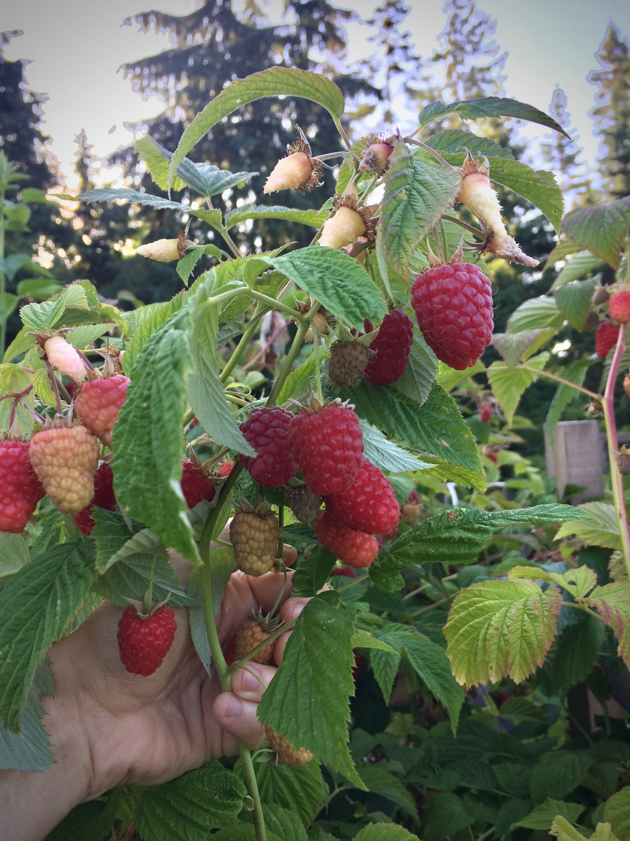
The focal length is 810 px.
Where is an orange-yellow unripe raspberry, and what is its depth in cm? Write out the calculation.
Pixel: (66, 465)
Edges: (57, 427), (76, 513)
Span in pixels = sqrt((76 - 57)^2 + (513 - 427)^2) = 88 px
Physical span ≈ 2.3 cm
Distance = focal length * physical span / span in pixels = 810 * 2.3 / 88 = 21.2 cm
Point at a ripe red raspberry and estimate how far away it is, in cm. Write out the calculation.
Pixel: (454, 312)
Edges: (445, 265), (465, 368)
Span in pixels = sqrt((465 - 445)^2 + (368 - 265)^2) = 105 px
Physical span ≈ 2.8 cm
Distance = focal length * physical span / span in pixels = 810 * 2.8 / 105 = 21.6 cm
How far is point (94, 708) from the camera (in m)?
0.30
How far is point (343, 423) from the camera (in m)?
0.22
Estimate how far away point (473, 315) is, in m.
0.22
